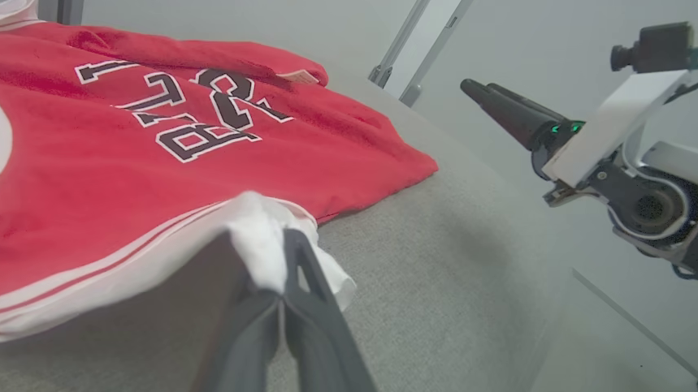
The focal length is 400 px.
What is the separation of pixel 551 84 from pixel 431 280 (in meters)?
0.966

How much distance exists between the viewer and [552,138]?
0.983 feet

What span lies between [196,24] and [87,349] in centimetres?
77.0

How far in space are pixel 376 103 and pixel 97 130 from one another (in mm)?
425

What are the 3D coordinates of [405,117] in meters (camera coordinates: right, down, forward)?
(0.081, -0.115, 0.610)

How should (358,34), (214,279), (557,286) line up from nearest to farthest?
(214,279) < (557,286) < (358,34)

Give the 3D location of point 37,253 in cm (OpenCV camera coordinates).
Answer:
(-12.8, 2.4, 14.6)

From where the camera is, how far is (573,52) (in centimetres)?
105.6

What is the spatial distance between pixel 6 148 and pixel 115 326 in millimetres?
110

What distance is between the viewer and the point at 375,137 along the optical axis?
15.59 inches

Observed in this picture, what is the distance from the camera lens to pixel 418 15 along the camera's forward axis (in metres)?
1.294

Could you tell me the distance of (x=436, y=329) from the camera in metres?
0.266

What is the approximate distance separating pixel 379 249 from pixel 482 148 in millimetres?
993

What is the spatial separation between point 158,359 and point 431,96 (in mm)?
1237

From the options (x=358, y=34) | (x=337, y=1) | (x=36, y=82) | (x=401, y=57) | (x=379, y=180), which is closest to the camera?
(x=36, y=82)

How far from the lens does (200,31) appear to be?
0.772 m

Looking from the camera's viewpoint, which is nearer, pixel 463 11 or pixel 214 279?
pixel 214 279

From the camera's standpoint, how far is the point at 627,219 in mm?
273

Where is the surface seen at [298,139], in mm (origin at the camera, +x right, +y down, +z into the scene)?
(-42, -47, 330)

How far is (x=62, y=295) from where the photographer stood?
13.2 centimetres

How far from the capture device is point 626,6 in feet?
3.231

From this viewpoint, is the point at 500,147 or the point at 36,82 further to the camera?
the point at 500,147

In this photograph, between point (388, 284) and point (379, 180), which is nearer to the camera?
point (388, 284)
